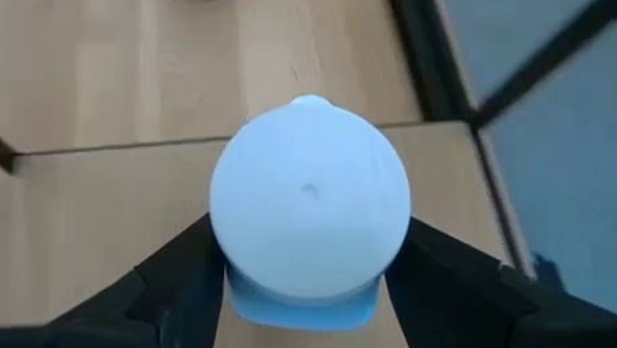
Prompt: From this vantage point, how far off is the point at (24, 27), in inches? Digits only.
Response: 9.3

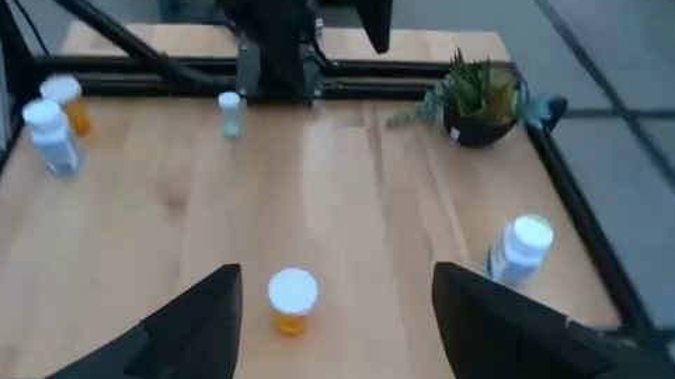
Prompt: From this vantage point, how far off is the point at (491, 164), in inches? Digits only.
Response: 25.3

